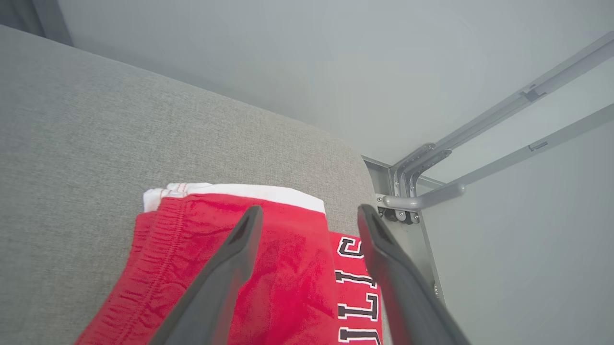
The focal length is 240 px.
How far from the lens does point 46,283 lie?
0.139 m

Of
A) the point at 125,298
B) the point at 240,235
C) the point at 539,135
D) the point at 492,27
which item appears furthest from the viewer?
the point at 539,135

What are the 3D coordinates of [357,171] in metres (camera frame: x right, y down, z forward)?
(0.075, 0.001, 0.343)

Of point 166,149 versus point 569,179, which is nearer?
point 166,149

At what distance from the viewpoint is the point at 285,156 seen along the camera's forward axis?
0.285 metres

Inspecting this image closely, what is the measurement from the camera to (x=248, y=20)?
0.415m

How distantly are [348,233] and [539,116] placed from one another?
22.16 inches

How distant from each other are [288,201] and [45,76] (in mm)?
246

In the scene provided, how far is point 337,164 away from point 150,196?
8.85 inches

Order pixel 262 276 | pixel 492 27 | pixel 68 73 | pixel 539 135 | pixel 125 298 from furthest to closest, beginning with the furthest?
pixel 539 135 → pixel 492 27 → pixel 68 73 → pixel 262 276 → pixel 125 298

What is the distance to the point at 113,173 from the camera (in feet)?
0.614

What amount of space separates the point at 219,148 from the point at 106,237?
12.0cm

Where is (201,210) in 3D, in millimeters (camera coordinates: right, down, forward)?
(-66, 25, 148)

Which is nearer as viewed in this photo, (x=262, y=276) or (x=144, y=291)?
(x=144, y=291)

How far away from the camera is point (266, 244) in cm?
16.1

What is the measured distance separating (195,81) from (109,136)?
39.4 centimetres

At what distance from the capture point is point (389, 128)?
0.649 meters

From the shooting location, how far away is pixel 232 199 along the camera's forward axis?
16.2 centimetres

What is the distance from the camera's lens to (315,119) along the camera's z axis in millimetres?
634

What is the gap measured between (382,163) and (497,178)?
320mm

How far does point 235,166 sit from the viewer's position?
0.244 m

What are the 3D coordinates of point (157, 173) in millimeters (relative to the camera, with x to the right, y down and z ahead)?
(-129, 2, 203)

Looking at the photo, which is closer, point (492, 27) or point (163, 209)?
point (163, 209)
